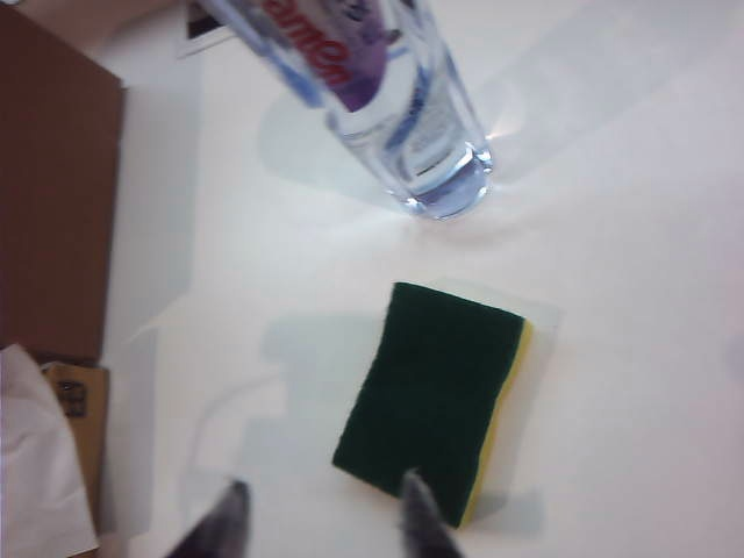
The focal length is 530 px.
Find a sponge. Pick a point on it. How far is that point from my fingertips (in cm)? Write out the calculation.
Where the fingertips would meet: pixel (329, 483), depth ≈ 9.6 cm
Sponge: pixel (435, 386), depth ≈ 25.7 cm
Forward = object depth - fingertip depth = 25.7 - 9.6 = 16.1 cm
Right of the fingertips ≈ 3.6 cm
Down from the fingertips ≈ 1.6 cm
Straight-line distance = sqrt(forward^2 + right^2 + down^2) = sqrt(16.1^2 + 3.6^2 + 1.6^2) = 16.6 cm
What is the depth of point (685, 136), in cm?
26.6
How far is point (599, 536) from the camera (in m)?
0.240
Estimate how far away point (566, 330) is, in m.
0.266
